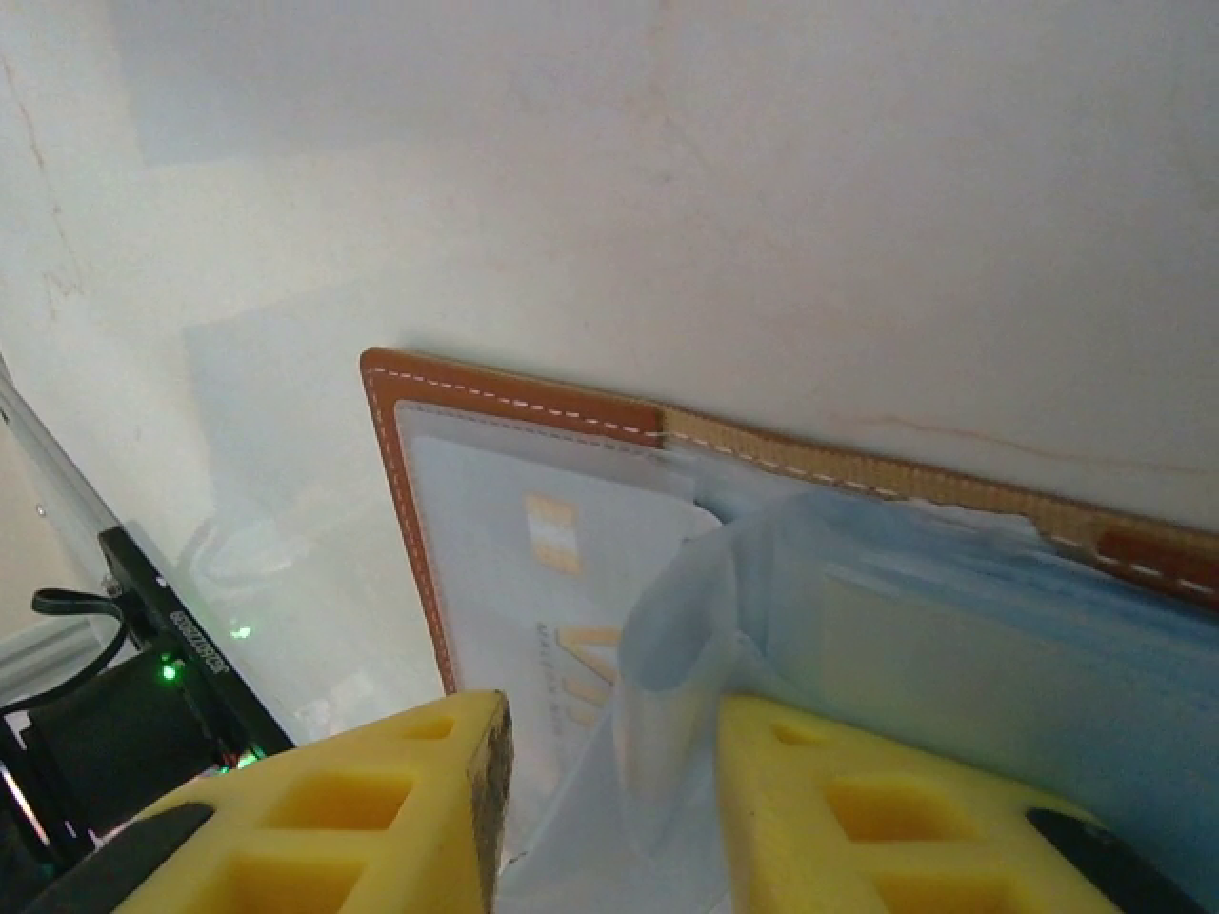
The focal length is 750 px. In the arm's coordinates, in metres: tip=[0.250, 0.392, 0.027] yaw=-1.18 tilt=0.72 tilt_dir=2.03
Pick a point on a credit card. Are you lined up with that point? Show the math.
Credit card: at (553, 553)
Where the gripper would land if it went straight down: (628, 713)
Gap right in the image: about -0.023 m
Gap up in the image: about 0.009 m
Image right, in the arm's axes = (cos(yaw), sin(yaw)) = (cos(-1.18), sin(-1.18)) = (0.381, -0.925)
Image up, in the arm's axes = (-sin(yaw), cos(yaw)) = (0.925, 0.381)
Move = gap right * image right + gap up * image up = -0.023 * (0.381, -0.925) + 0.009 * (0.925, 0.381) = (0.000, 0.025) m
Goal = tip + move = (0.250, 0.392) + (0.000, 0.025) = (0.250, 0.417) m
Length of the move = sqrt(0.000^2 + 0.025^2) = 0.025 m
Lined up (within 0.02 m)? 0.025 >= 0.02, so no
